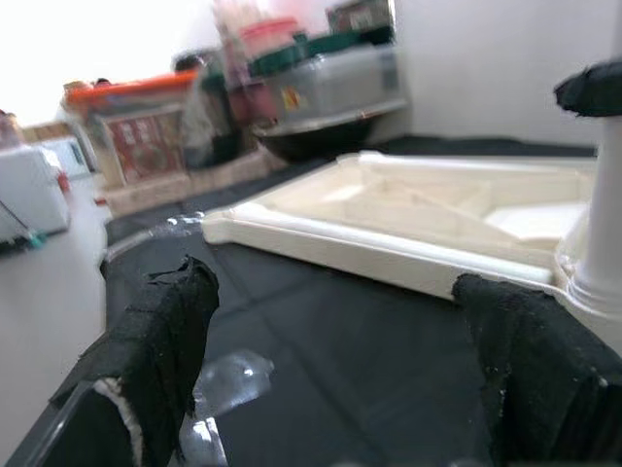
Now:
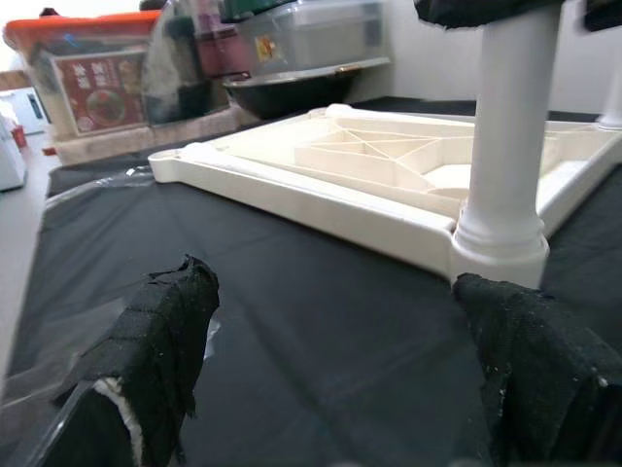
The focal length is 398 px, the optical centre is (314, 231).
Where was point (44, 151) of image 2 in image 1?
[95, 201]
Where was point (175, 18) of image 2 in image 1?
[209, 77]
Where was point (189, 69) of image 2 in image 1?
[221, 120]
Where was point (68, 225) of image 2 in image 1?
[130, 277]
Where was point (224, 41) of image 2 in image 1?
[253, 92]
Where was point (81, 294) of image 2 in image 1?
hidden
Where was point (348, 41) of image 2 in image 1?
[367, 88]
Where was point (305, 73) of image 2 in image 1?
[329, 119]
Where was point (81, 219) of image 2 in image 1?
[140, 271]
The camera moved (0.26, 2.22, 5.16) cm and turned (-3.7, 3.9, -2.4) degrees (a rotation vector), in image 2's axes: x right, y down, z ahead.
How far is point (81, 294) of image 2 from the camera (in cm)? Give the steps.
Same point in image 1: hidden, so can't triangulate
Depth ≈ 31.0 cm
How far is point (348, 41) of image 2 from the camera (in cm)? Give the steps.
Same point in image 1: (367, 88)
Lens distortion: small
Corrected for the turn = (367, 88) rotated by (3.7, -3.9, 2.4) degrees = (347, 61)
Disparity in y = 61 - 41 = 20 px
Pixels from centre = 61 - 231 = -170 px
Depth = (focal length * move down - pixels from centre * move ahead) / disparity = (398 * 2.22 - (-170) * 5.16) / 20 = (883.56 - (-877.2)) / 20 = 1760.76 / 20 = 88.0 cm
